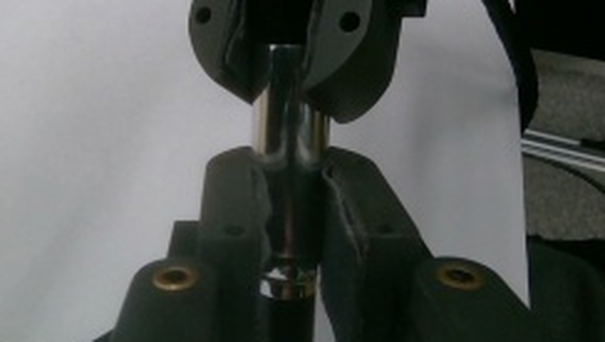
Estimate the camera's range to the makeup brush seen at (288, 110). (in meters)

roughly 0.089 meters

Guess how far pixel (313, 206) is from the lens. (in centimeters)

roughly 9.7 centimeters

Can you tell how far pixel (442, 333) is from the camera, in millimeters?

roughly 65 millimeters

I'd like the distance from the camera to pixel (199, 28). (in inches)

roughly 3.2 inches

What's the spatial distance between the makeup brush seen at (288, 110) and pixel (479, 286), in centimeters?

roughly 3.9 centimeters

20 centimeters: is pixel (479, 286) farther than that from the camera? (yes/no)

no

